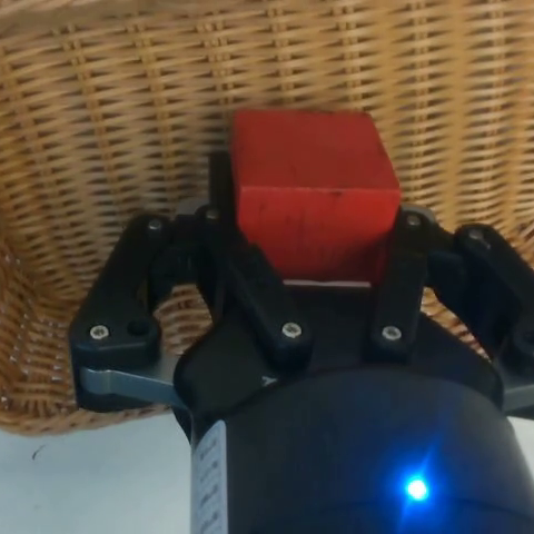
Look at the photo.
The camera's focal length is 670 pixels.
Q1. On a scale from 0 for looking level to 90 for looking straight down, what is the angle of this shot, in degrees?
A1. 49

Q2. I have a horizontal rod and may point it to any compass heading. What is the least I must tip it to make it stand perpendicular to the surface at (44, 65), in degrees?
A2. 89

